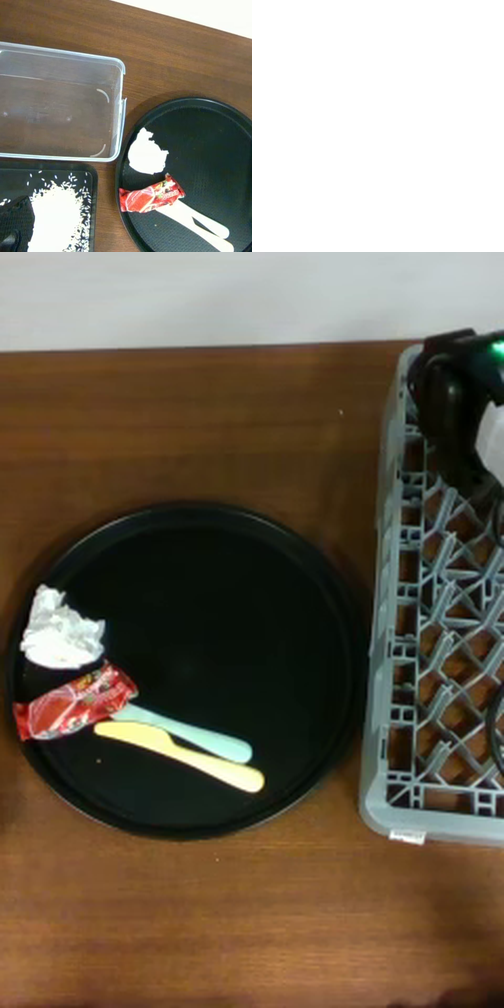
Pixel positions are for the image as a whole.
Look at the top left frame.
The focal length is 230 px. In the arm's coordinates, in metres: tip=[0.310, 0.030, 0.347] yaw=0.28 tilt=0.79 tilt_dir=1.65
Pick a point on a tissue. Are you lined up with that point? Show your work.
Tissue: at (146, 150)
Going straight down, the gripper lands at: (108, 200)
Error right in the image ≈ 0.072 m
Error up in the image ≈ 0.101 m
Image right, in the arm's axes = (cos(yaw), sin(yaw)) = (cos(0.28), sin(0.28)) = (0.961, 0.276)
Image up, in the arm's axes = (-sin(yaw), cos(yaw)) = (-0.276, 0.961)
Move = error right × image right + error up × image up = 0.072 × (0.961, 0.276) + 0.101 × (-0.276, 0.961) = (0.041, 0.117) m
New position = tip + move = (0.310, 0.030) + (0.041, 0.117) = (0.351, 0.147) m
Length of the move = √(0.041² + 0.117²) = 0.124 m
Lined up (within 0.02 m)? 0.124 ≥ 0.02, so no
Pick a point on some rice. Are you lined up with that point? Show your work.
Rice: at (57, 213)
Going straight down, the gripper lands at: (108, 200)
Error right in the image ≈ -0.090 m
Error up in the image ≈ -0.022 m
Image right, in the arm's axes = (cos(yaw), sin(yaw)) = (cos(0.28), sin(0.28)) = (0.961, 0.276)
Image up, in the arm's axes = (-sin(yaw), cos(yaw)) = (-0.276, 0.961)
Move = error right × image right + error up × image up = -0.090 × (0.961, 0.276) + (-0.022) × (-0.276, 0.961) = (-0.080, -0.046) m
New position = tip + move = (0.310, 0.030) + (-0.080, -0.046) = (0.230, -0.016) m
Length of the move = √((-0.080)² + (-0.046)²) = 0.092 m
Lined up (within 0.02 m)? 0.092 ≥ 0.02, so no
